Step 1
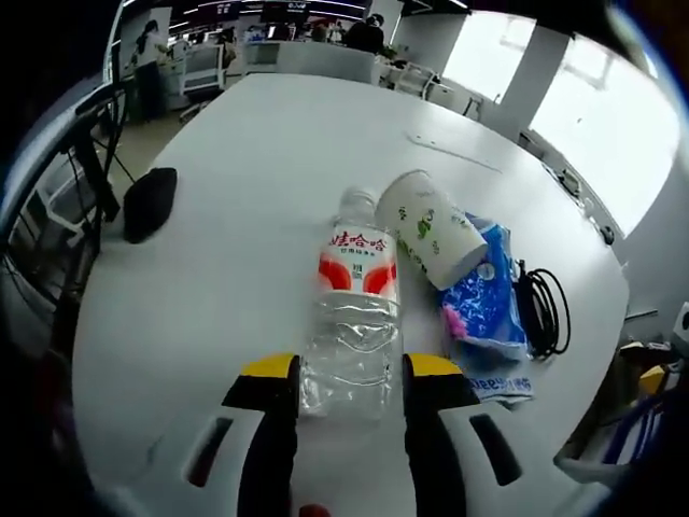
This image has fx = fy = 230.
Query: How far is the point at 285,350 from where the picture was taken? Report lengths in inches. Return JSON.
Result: {"estimate_in": 5.4}
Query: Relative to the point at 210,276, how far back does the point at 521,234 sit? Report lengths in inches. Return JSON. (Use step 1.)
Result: {"estimate_in": 6.2}
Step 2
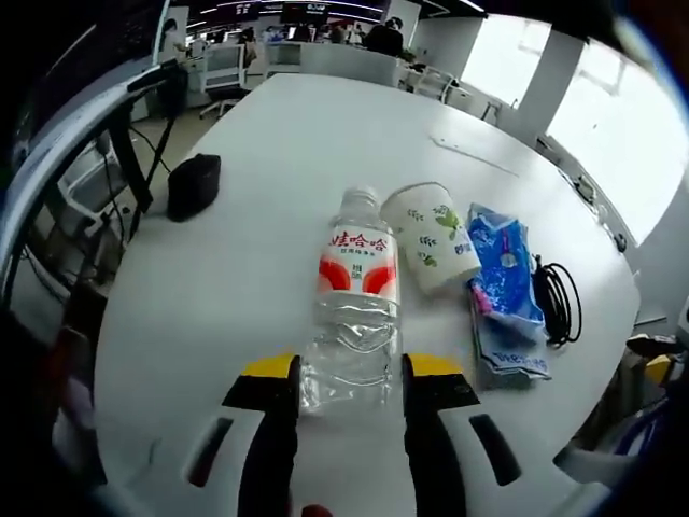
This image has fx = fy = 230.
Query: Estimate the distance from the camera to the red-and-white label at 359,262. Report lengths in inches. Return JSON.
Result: {"estimate_in": 4.7}
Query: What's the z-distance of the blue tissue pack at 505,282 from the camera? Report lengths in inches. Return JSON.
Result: {"estimate_in": 7.3}
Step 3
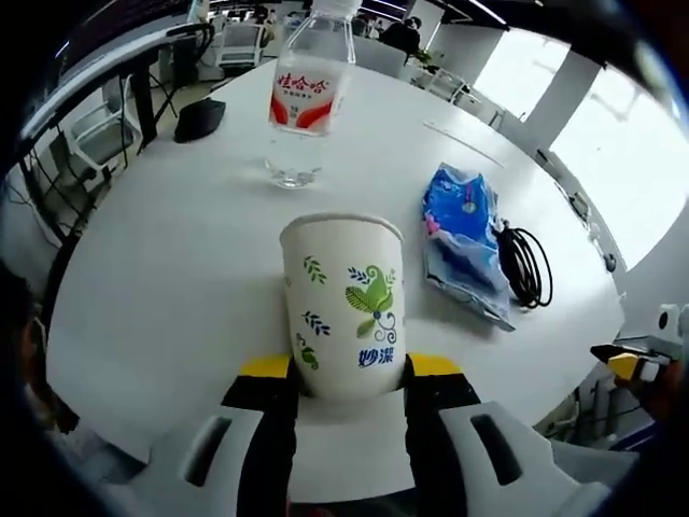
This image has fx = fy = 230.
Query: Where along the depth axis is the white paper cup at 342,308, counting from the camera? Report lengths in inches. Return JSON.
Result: {"estimate_in": 3.5}
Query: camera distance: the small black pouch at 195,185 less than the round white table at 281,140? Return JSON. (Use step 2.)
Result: {"estimate": true}
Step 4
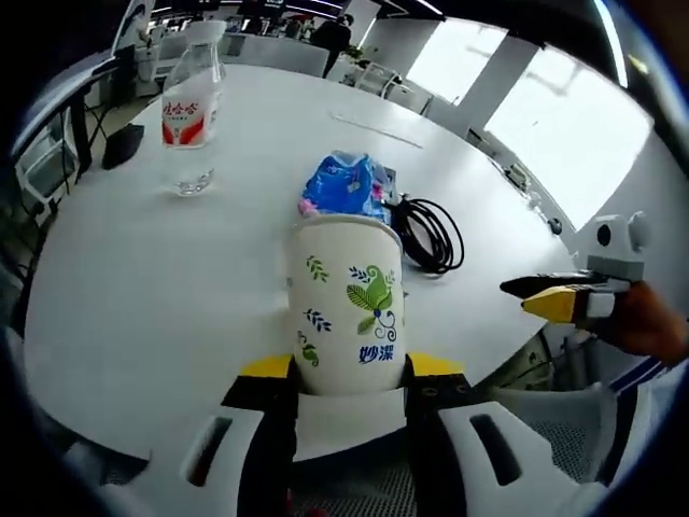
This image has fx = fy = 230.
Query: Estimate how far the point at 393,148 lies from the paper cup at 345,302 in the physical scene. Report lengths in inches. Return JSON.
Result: {"estimate_in": 19.1}
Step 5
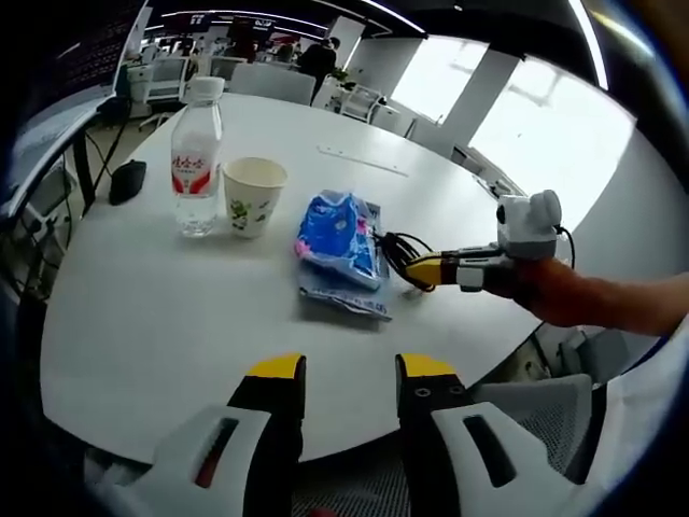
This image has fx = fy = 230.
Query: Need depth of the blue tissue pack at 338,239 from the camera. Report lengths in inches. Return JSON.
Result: {"estimate_in": 10.9}
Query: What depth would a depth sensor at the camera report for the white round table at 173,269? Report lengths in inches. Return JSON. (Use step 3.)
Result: {"estimate_in": 4.9}
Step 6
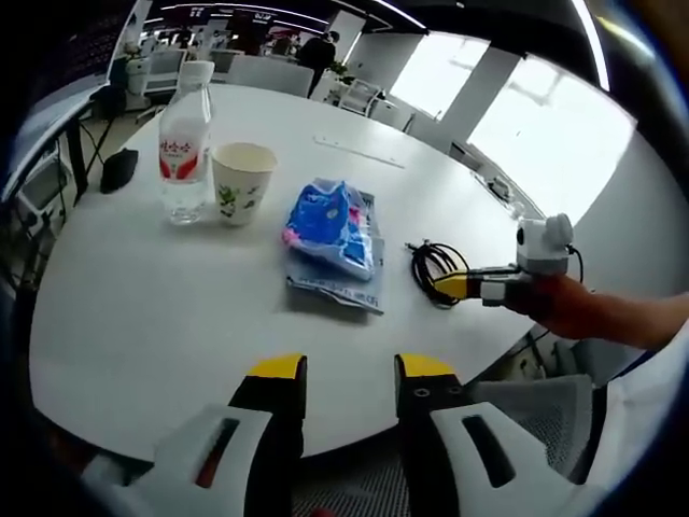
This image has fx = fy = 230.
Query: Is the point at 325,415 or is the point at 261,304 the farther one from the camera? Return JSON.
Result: {"estimate": "point at 261,304"}
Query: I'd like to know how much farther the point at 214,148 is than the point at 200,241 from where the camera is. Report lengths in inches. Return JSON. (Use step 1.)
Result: {"estimate_in": 3.4}
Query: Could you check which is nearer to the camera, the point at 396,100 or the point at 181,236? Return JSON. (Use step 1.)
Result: {"estimate": "point at 181,236"}
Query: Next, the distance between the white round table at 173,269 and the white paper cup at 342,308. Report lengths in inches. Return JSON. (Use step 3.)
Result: {"estimate_in": 5.0}
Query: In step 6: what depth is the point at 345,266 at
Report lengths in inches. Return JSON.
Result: {"estimate_in": 9.1}
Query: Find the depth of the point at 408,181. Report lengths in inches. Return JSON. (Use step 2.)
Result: {"estimate_in": 11.5}
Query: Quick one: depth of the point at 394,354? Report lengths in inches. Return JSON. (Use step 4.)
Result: {"estimate_in": 3.7}
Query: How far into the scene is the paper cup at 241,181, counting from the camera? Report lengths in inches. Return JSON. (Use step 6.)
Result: {"estimate_in": 7.7}
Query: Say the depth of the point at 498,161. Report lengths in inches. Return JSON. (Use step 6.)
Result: {"estimate_in": 86.4}
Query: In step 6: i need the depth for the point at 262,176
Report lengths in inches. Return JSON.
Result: {"estimate_in": 8.0}
